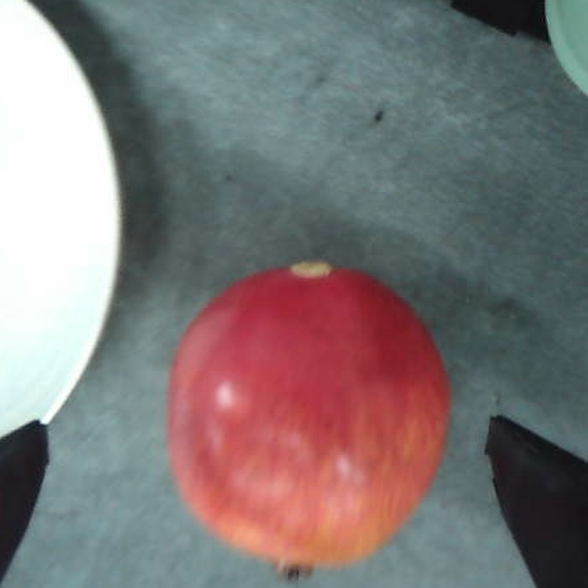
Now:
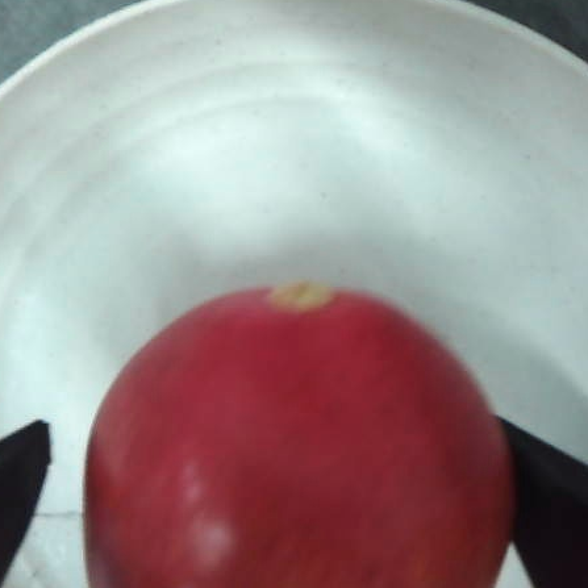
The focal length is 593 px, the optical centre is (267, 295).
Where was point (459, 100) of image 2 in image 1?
out of view
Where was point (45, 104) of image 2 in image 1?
out of view
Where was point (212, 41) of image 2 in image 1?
out of view
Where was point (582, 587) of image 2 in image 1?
on the gripper
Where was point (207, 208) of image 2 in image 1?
out of view
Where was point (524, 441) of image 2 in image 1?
on the gripper
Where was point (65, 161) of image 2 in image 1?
out of view
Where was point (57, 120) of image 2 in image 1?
out of view
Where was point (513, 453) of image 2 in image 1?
on the gripper
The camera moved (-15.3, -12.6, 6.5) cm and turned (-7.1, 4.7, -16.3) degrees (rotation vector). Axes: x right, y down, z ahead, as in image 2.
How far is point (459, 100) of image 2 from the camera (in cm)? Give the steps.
Same point in image 1: out of view, so can't triangulate
Depth ≈ 12.4 cm
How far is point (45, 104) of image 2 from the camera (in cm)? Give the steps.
Same point in image 1: out of view, so can't triangulate
Depth ≈ 12.7 cm
